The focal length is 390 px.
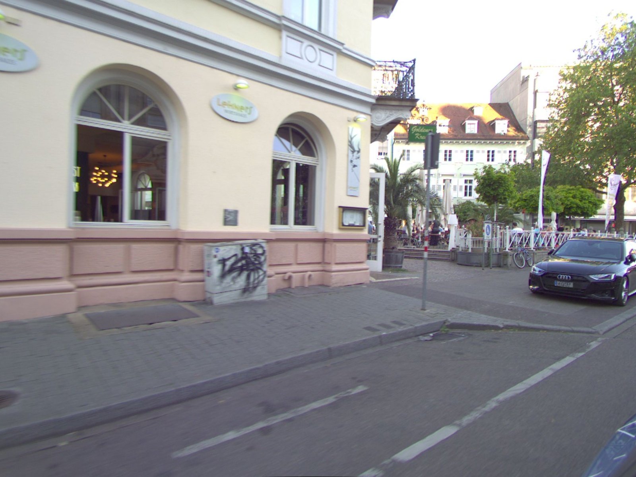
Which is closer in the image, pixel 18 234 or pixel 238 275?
pixel 18 234

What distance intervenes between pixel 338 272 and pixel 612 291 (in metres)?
5.72

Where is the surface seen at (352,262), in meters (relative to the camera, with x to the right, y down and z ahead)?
(0.85, 0.55, 9.73)

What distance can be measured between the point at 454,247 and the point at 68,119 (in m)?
14.9

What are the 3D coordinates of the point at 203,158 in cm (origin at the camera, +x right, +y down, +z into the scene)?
(-208, -140, 712)

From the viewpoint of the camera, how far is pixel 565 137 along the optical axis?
98.6ft

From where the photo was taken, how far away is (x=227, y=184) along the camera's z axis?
292 inches

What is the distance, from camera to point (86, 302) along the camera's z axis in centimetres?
615

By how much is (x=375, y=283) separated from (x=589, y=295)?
4502 millimetres

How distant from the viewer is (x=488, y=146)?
147ft

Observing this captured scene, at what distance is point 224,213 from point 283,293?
74.9 inches

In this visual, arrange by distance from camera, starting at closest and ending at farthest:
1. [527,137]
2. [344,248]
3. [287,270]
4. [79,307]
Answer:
[79,307] < [287,270] < [344,248] < [527,137]

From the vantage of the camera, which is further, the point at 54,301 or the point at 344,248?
the point at 344,248

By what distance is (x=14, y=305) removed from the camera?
5316 millimetres

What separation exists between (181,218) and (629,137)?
94.5 feet

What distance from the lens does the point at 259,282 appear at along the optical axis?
24.5 ft

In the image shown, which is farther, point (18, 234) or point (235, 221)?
point (235, 221)

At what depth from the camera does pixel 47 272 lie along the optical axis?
221 inches

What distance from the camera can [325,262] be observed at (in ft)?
31.1

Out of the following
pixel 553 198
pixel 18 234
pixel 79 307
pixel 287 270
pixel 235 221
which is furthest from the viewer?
pixel 553 198

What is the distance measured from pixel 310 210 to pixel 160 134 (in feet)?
13.4

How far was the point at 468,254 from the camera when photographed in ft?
51.8

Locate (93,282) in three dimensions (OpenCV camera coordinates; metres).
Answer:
(-3.55, 0.66, 6.21)
